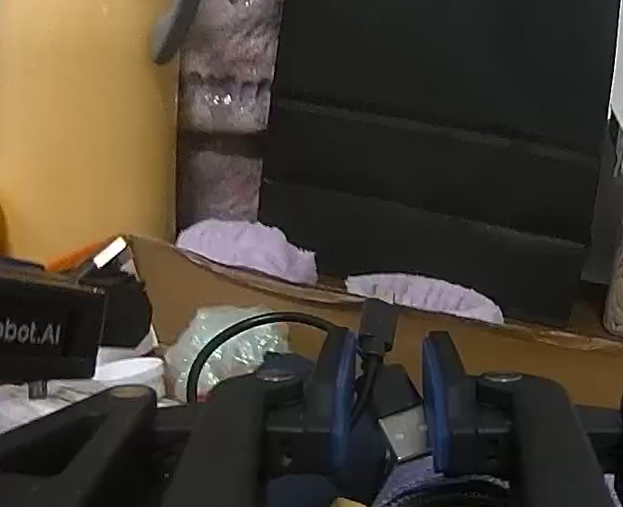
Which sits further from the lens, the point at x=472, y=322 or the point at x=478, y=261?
Of the point at x=478, y=261 and the point at x=472, y=322, the more remote from the camera is the point at x=478, y=261.

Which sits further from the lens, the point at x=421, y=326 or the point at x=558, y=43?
Of the point at x=558, y=43 and the point at x=421, y=326, the more remote from the camera is the point at x=558, y=43.

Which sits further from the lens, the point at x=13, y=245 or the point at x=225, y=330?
Of the point at x=225, y=330 and the point at x=13, y=245, the more remote from the camera is the point at x=13, y=245.

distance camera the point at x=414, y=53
The estimated depth of the point at x=414, y=53 from the camera is 46.1 cm.

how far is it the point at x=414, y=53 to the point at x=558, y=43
Between the point at x=414, y=53 and the point at x=558, y=43, the distance is 10.3 cm.

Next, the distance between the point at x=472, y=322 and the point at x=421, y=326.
Taking depth into account, the point at x=472, y=322 and the point at x=421, y=326 are 2.4 cm apart.

